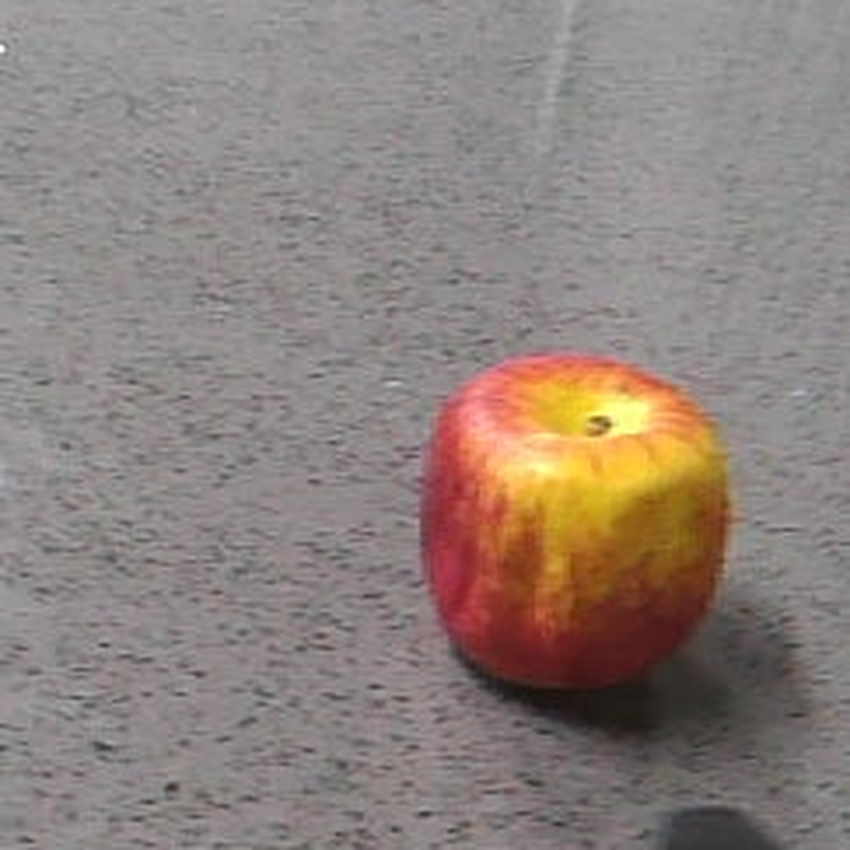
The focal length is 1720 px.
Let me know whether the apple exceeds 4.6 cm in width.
yes
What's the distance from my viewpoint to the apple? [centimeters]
37.0 cm
